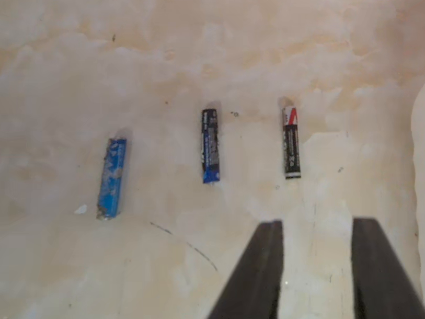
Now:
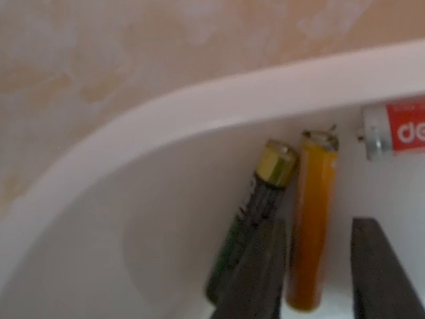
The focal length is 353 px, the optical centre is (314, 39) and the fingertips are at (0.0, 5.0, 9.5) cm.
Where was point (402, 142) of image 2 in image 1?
out of view
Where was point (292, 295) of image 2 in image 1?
out of view
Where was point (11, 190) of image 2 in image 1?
[315, 84]
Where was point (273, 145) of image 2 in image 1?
out of view
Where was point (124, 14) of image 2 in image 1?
[375, 24]
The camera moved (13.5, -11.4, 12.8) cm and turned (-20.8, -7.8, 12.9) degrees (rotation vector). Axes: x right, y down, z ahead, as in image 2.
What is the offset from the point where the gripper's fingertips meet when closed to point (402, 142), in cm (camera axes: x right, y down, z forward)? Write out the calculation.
Match in image 1: out of view, so can't triangulate
Depth by eye ≈ 9.5 cm
Right of the camera ≈ 2.4 cm
Down from the camera ≈ 2.6 cm
From the fingertips = (right, down, depth) − fingertips = (2.4, 2.6, 9.5) − (0.0, 5.0, 9.5) = (2.4, -2.4, 0.0) cm
Between the fingers? no
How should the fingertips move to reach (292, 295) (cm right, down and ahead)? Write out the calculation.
Match in image 1: out of view, so can't triangulate
Depth by eye ≈ 9.7 cm
Right of the camera ≈ -0.6 cm
Down from the camera ≈ 6.6 cm
From the fingertips = (right, down, depth) − fingertips = (-0.6, 6.6, 9.7) − (0.0, 5.0, 9.5) = (-0.6, 1.6, 0.2) cm
Between the fingers? maybe
